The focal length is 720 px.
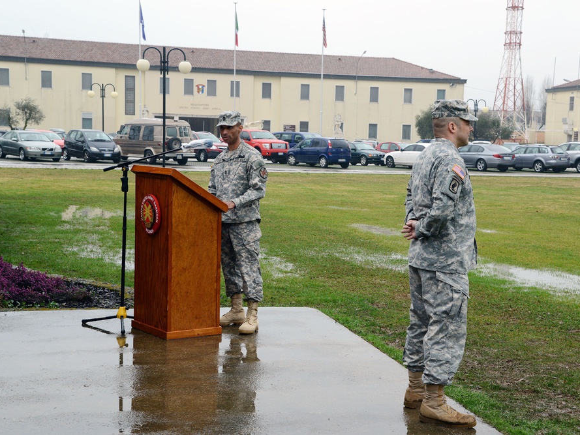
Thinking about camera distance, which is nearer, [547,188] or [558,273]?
[558,273]

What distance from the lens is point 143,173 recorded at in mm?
5500

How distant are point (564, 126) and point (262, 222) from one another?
242 ft

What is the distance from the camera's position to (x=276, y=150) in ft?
132

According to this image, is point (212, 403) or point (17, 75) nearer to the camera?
point (212, 403)

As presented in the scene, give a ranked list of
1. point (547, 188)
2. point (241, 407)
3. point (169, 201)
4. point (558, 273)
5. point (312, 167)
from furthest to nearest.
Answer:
point (312, 167) → point (547, 188) → point (558, 273) → point (169, 201) → point (241, 407)

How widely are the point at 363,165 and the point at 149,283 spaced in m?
37.7

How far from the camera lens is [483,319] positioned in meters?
6.97

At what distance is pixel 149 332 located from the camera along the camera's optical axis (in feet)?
18.3

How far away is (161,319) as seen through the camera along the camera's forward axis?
5.38 metres

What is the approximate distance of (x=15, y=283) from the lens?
7093mm

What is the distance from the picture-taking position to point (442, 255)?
13.1ft

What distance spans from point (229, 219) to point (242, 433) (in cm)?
236

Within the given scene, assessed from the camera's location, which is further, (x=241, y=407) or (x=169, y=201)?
(x=169, y=201)

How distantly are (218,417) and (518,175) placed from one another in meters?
33.1

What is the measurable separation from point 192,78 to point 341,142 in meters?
35.0

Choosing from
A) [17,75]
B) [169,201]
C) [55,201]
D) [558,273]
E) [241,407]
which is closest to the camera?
[241,407]

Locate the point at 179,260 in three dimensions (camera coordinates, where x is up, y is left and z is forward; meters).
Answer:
(-0.32, 0.81, 5.25)

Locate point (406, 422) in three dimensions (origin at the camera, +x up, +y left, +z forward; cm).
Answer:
(-114, -64, 396)

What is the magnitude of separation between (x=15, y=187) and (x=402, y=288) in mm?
15029

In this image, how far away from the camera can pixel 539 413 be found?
4.45 metres

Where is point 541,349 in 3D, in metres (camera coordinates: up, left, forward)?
(-1.09, -2.08, 5.95)

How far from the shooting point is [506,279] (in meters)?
9.08
